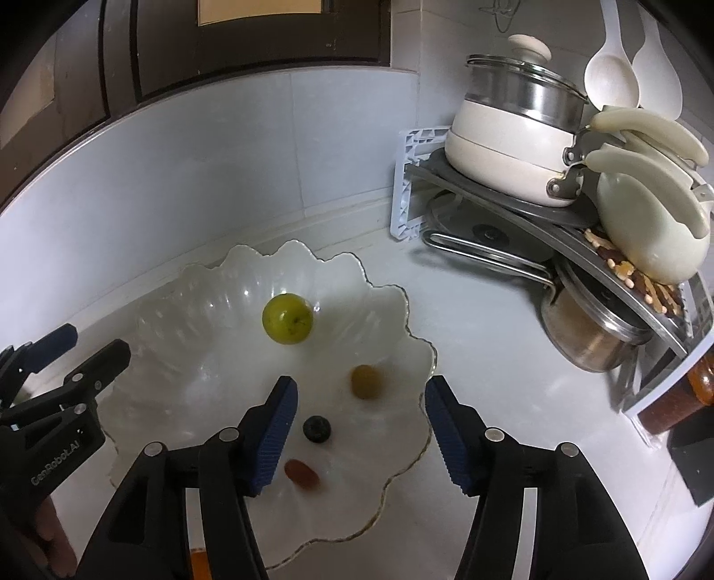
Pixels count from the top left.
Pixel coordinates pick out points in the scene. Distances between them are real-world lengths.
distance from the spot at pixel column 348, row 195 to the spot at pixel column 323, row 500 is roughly 0.362 m
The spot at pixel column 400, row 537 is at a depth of 0.151 m.
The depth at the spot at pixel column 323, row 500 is 0.155 m.
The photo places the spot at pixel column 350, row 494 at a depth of 0.148 m.
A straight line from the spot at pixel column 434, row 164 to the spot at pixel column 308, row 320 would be 0.225 m long.
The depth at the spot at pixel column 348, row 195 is 0.367 m.
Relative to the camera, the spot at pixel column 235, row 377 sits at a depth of 0.238 m.
